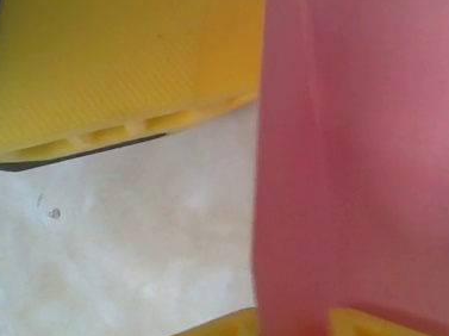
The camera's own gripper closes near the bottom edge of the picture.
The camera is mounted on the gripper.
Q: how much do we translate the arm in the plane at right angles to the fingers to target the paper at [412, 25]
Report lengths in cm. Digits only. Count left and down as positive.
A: -2.4, -5.4
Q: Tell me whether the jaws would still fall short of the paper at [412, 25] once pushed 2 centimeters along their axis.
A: Yes.
